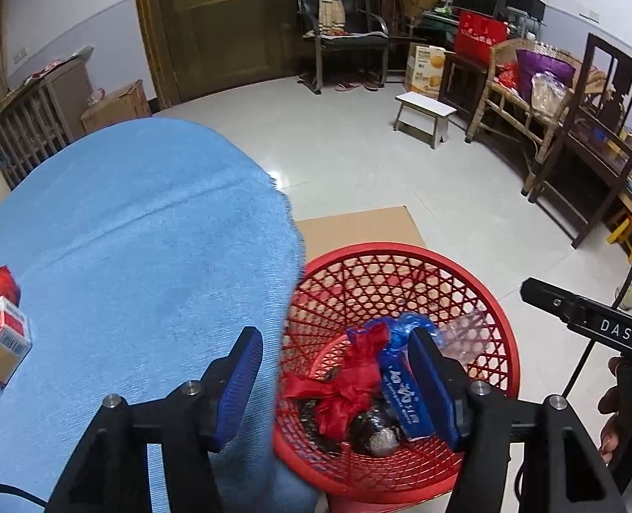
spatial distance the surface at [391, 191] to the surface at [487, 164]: 0.7 m
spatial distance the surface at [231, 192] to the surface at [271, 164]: 1.2 m
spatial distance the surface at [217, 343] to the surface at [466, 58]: 2.0 m
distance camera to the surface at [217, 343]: 0.2 m
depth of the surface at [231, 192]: 0.3 m
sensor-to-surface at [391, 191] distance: 1.2 m
